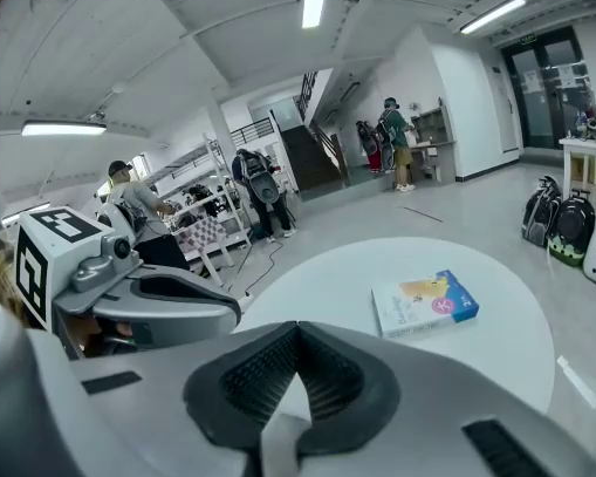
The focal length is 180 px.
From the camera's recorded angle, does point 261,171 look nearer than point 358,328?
No

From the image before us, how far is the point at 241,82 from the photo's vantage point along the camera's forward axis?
7.924 feet

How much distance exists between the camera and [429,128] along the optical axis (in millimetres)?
2463

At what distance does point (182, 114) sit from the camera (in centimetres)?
255.9

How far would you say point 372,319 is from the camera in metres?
0.24

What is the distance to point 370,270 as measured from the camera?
344mm

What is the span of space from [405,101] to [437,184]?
1859mm

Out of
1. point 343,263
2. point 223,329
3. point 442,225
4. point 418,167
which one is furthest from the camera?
point 418,167

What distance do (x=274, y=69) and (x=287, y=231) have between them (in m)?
2.88

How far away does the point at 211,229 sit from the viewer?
208.9 cm

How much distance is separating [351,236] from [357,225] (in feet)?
0.95

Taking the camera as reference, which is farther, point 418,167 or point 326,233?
point 418,167

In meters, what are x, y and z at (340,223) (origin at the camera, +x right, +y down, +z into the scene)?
(0.630, -0.225, 2.590)

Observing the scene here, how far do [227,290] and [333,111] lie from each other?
5.72m

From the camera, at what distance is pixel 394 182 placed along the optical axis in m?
3.27

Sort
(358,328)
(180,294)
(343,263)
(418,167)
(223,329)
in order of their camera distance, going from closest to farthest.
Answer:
(223,329) → (180,294) → (358,328) → (343,263) → (418,167)

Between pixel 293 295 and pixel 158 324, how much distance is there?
28.7cm

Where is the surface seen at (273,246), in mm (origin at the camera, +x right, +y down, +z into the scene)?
(-368, 125, 2623)

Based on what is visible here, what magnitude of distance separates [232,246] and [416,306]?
3315 millimetres

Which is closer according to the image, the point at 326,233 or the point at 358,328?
the point at 358,328

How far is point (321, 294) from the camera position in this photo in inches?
13.13

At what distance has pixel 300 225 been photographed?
3113 millimetres

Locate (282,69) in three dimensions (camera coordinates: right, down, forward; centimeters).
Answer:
(-27.9, -295.4, 238.0)
